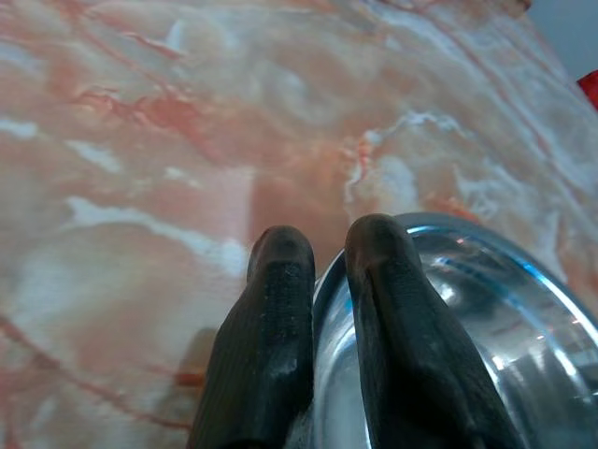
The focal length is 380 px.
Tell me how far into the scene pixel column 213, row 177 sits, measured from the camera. 18.1 centimetres.
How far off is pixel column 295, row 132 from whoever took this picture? 22.2 centimetres.
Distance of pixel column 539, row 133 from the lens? 38.2 centimetres.
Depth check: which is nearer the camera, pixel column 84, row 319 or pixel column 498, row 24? Pixel column 84, row 319.
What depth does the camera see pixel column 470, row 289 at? 17.2 centimetres.
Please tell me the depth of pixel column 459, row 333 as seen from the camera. 6.2 centimetres.
